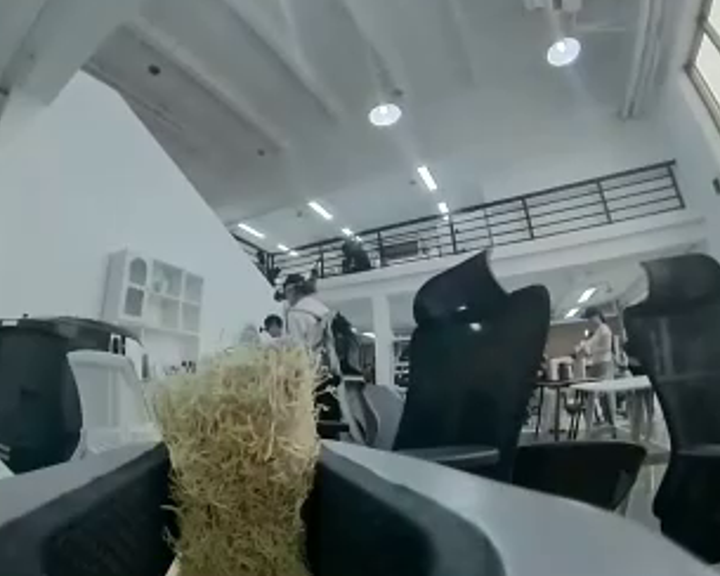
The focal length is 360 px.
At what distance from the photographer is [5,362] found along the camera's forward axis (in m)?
1.064

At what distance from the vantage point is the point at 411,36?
4801 mm

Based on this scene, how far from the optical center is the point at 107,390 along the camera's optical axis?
3.197ft

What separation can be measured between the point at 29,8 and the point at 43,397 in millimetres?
2012

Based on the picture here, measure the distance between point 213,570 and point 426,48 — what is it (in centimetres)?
626.8

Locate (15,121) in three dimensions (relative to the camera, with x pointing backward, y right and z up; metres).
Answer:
(-1.266, -1.870, 0.963)

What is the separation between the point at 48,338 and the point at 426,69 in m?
6.205

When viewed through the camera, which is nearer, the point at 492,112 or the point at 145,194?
the point at 145,194

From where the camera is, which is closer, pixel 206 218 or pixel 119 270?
pixel 119 270

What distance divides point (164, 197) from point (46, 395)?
9.014 ft

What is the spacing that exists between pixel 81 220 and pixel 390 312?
4.883 metres

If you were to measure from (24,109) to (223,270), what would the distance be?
280.5cm

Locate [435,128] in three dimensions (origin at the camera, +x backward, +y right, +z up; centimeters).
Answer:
(-611.2, 140.9, 271.4)

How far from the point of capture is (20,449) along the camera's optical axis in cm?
95.1

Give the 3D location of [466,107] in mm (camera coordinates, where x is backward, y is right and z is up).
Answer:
(-5875, 1926, 2981)

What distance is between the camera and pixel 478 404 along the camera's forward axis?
88.1cm

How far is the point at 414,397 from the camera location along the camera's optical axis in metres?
1.098

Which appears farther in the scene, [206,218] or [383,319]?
[383,319]

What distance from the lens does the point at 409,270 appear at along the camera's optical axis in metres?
6.034

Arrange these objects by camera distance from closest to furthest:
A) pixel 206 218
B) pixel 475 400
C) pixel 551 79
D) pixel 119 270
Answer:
pixel 475 400
pixel 119 270
pixel 206 218
pixel 551 79

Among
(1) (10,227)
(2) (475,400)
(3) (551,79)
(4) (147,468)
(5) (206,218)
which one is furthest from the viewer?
(3) (551,79)

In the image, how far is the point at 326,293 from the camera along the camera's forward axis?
6520 mm

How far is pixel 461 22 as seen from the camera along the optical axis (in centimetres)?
458.3
